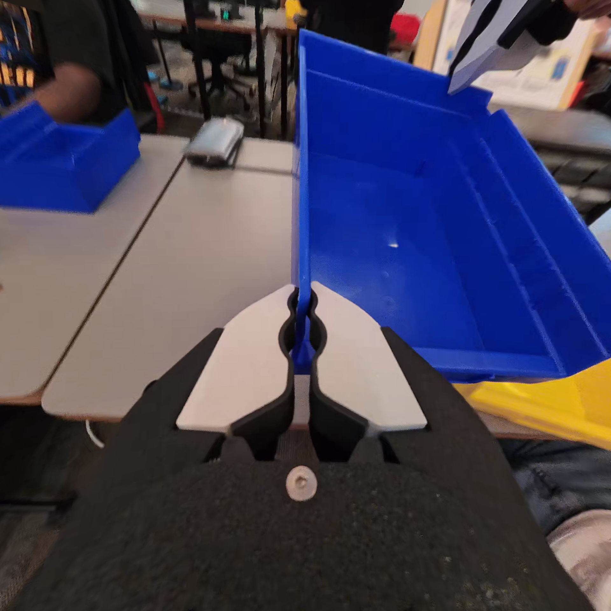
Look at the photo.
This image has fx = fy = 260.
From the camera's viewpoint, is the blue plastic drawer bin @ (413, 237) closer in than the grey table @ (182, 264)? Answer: Yes.
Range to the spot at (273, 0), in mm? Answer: Roughly 2321 mm.
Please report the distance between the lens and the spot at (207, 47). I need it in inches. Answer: Roughly 85.9 in.
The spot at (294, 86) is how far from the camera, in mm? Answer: Roughly 2603 mm.
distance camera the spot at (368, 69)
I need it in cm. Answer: Roughly 25.5 cm.
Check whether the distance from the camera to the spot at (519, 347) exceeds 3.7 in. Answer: Yes.
